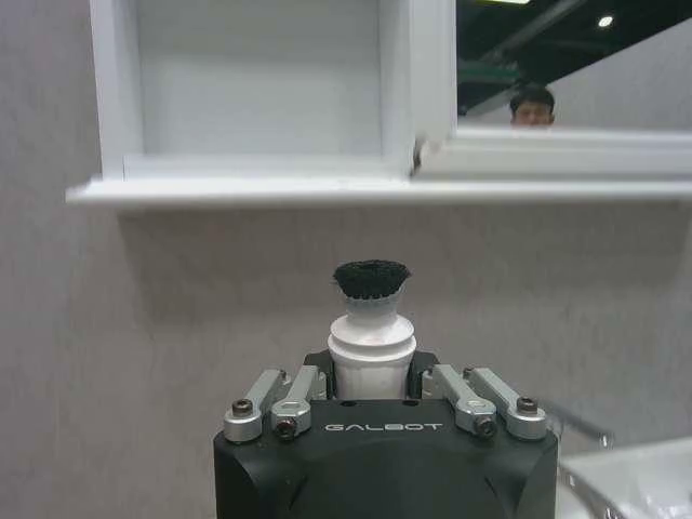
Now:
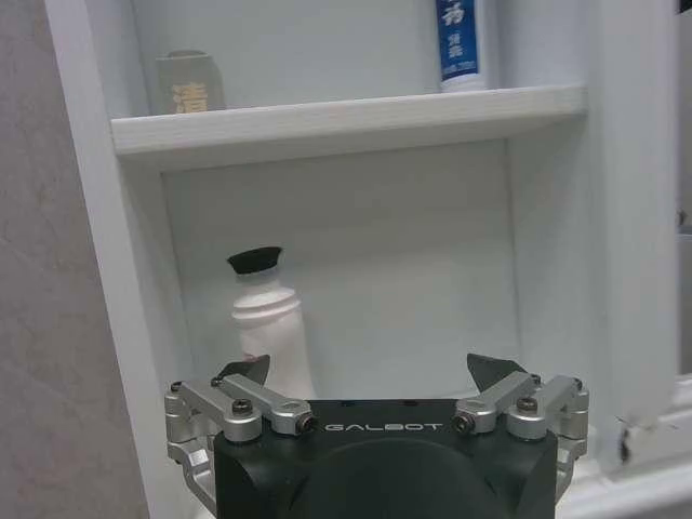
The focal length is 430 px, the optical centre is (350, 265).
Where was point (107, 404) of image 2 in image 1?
[75, 135]
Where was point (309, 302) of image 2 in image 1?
[231, 85]
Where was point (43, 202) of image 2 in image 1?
out of view
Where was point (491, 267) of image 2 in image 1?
[362, 84]
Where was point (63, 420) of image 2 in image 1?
[41, 140]
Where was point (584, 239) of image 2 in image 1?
[401, 27]
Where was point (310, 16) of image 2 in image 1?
out of view
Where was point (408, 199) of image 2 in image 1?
[307, 27]
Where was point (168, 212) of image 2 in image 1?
out of view
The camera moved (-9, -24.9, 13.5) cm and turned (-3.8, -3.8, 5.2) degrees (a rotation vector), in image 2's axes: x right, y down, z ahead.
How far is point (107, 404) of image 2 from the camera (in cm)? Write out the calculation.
In image 1: (75, 135)
Lens distortion: small
With the camera's turn undone = (75, 135) rotated by (3.8, 3.8, -5.2) degrees = (97, 133)
Disparity in y = 133 - 404 = -271 px
Pixels from centre = 133 - 265 = -132 px
Depth = (focal length · move down - pixels from centre · move ahead) / disparity = (430 · (-24.9) - (-132) · 13.5) / (-271) = (-10707 - (-1782)) / (-271) = -8925 / (-271) = 32.9 cm
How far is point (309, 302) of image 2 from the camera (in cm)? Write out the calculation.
In image 1: (231, 85)
Lens distortion: small
With the camera's turn undone = (231, 85) rotated by (3.8, 3.8, -5.2) degrees = (241, 65)
Disparity in y = 65 - 302 = -237 px
Pixels from centre = 65 - 265 = -200 px
Depth = (focal length · move down - pixels from centre · move ahead) / disparity = (430 · (-24.9) - (-200) · 13.5) / (-237) = (-10707 - (-2700)) / (-237) = -8007 / (-237) = 33.8 cm
